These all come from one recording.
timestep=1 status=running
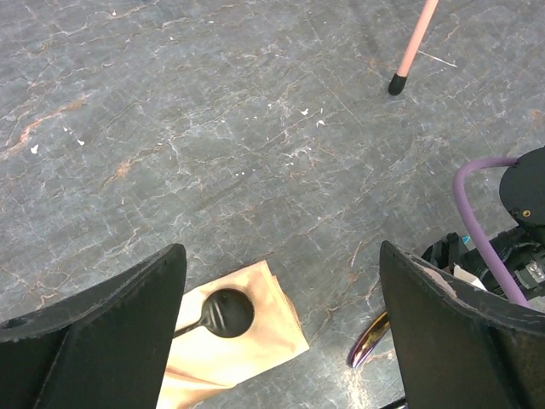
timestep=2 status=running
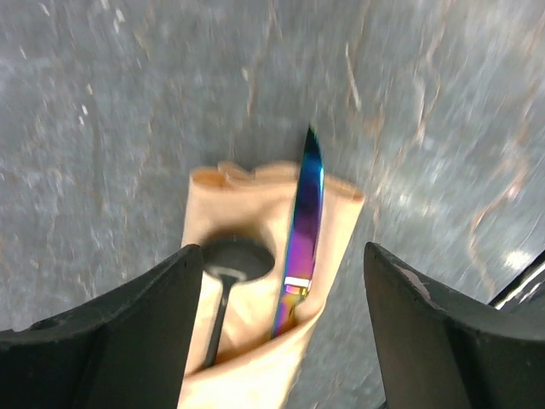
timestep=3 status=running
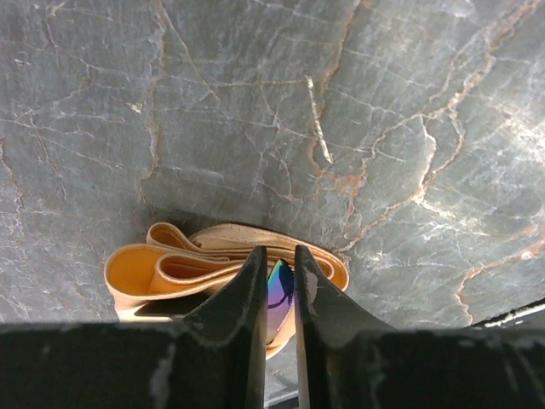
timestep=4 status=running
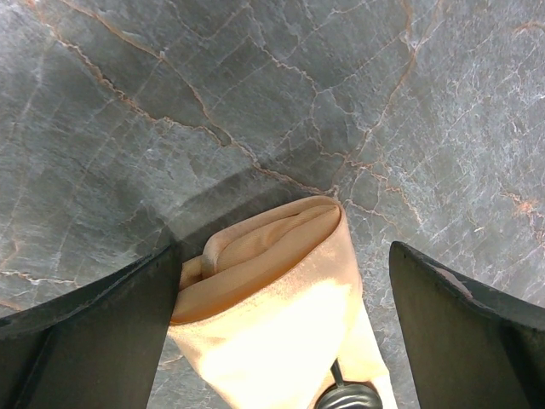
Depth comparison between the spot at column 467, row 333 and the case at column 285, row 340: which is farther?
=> The case at column 285, row 340
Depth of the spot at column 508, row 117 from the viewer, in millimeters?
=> 178 mm
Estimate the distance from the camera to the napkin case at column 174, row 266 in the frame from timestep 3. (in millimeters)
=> 158 mm
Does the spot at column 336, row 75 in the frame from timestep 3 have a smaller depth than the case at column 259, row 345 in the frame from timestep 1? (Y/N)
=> Y
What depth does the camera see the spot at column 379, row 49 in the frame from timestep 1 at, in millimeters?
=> 524 mm
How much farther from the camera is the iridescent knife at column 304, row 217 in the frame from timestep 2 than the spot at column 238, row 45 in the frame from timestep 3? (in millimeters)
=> 123 mm
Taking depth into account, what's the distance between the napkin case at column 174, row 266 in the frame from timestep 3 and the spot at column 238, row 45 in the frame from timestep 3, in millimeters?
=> 95 mm
